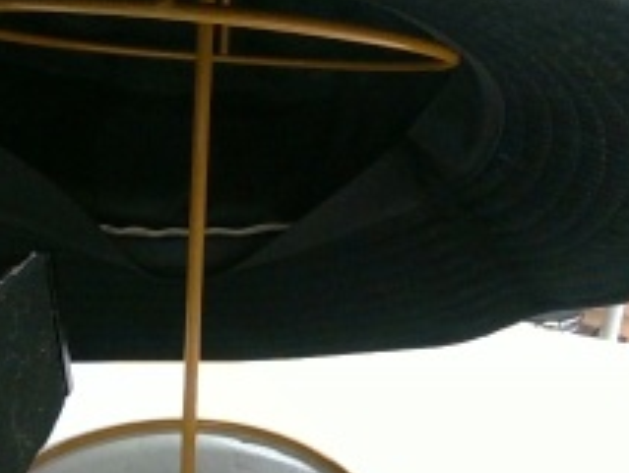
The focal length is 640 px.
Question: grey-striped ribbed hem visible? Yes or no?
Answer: No.

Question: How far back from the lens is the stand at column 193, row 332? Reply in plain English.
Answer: Around 21.4 cm.

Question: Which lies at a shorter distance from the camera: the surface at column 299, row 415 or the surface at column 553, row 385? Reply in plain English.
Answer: The surface at column 299, row 415 is closer.

